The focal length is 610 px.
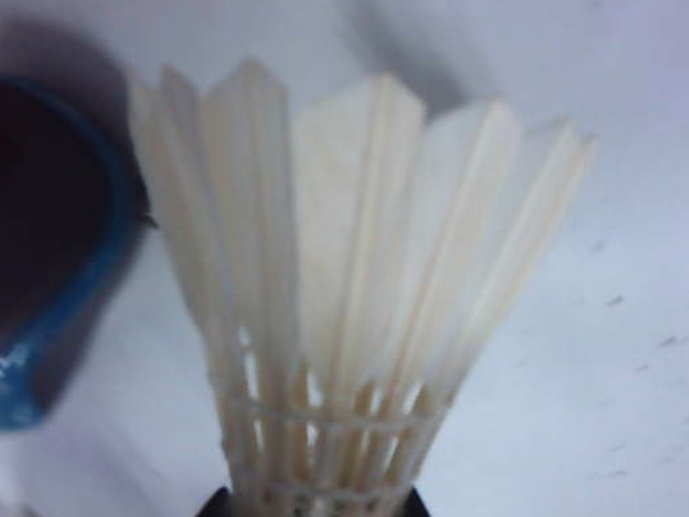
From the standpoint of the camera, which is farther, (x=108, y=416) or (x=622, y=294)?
(x=108, y=416)

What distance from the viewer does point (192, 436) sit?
0.580ft

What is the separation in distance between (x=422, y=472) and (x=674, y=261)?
3.07 inches

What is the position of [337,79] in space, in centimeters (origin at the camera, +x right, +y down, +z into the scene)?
(-0.2, -3.8, 13.0)

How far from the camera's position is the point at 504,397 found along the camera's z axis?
137 millimetres

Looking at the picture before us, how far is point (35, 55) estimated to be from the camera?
0.158m

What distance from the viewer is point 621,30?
0.352ft

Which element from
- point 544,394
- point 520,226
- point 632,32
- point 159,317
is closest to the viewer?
point 520,226

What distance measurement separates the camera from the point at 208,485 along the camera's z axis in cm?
18.0

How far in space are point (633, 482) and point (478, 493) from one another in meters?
0.036

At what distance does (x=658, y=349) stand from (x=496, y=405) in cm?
3.7

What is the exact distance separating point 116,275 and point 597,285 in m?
0.123

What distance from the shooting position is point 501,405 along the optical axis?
13.8 centimetres

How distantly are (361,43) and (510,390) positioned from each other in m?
0.083

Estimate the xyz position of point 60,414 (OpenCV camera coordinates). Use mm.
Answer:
(-88, 49, 195)

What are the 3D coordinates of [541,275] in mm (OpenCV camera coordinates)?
(41, 4, 126)

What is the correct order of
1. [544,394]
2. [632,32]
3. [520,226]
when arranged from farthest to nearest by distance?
[544,394]
[632,32]
[520,226]

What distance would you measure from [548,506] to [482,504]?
0.016 meters

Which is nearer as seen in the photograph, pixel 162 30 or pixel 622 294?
pixel 622 294

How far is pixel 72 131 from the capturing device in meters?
0.143

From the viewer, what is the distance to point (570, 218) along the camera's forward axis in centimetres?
12.0

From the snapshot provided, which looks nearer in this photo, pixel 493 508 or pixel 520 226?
pixel 520 226

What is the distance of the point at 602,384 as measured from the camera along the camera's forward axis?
127 millimetres
